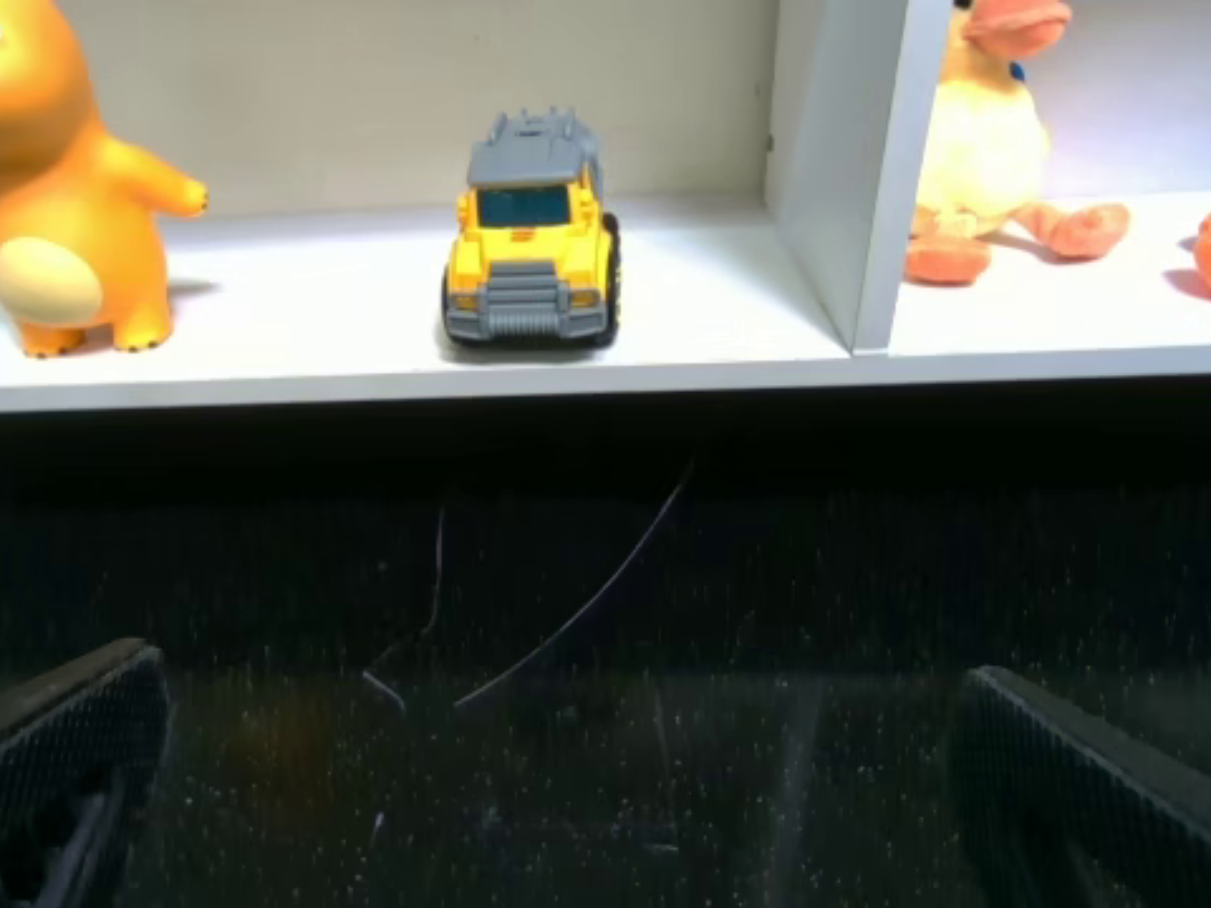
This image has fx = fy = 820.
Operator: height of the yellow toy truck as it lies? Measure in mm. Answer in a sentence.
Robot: I'd say 68 mm.
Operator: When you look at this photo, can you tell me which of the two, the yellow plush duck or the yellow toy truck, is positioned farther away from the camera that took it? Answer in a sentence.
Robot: The yellow plush duck is farther.
